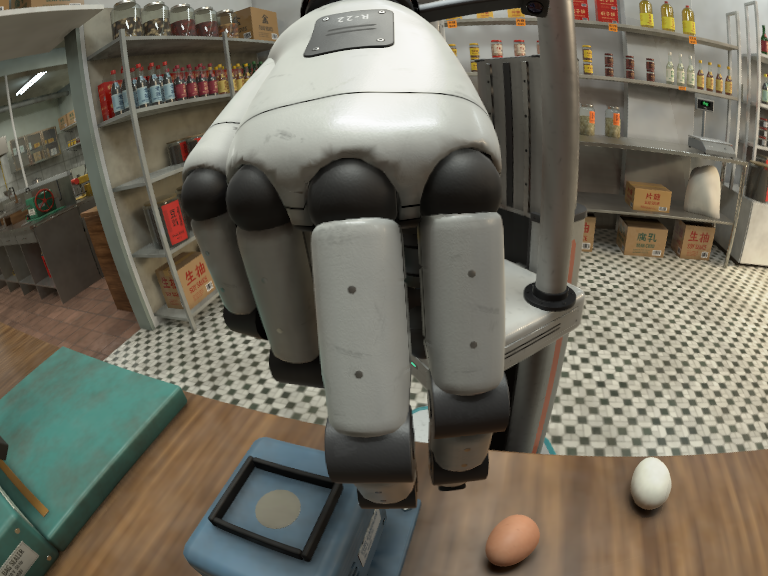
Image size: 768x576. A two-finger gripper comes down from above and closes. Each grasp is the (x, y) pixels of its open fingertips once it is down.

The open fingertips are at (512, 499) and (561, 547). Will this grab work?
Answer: No

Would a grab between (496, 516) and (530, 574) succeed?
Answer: Yes

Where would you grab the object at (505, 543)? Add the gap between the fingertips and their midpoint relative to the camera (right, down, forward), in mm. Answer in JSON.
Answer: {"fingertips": [[485, 521], [540, 568]], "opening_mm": 73, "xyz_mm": [118, 235, 291]}

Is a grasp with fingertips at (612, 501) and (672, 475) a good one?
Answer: Yes

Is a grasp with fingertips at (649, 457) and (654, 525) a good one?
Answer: Yes

